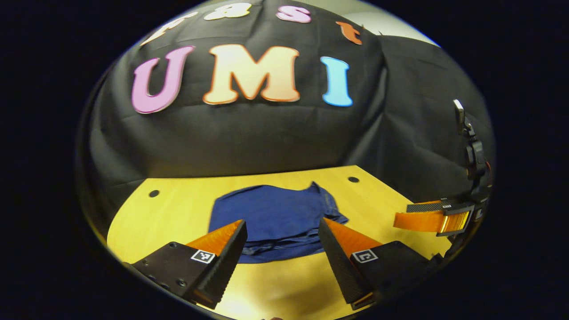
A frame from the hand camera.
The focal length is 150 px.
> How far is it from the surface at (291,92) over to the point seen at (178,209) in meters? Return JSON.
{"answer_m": 0.605}
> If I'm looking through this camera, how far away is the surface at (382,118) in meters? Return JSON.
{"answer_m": 0.696}
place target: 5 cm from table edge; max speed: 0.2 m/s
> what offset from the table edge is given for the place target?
5 cm
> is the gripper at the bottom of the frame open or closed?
It's open.
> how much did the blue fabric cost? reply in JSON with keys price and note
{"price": null, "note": "can't tell the price from a photo"}
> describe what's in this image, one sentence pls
A fisheye view of a two-fingered gripper over a light wooden table with a folded dark blue cloth on it, in front of a black backdrop with colourful letters, and another gripper-like device at the right.
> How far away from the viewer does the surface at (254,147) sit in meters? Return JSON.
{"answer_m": 0.526}
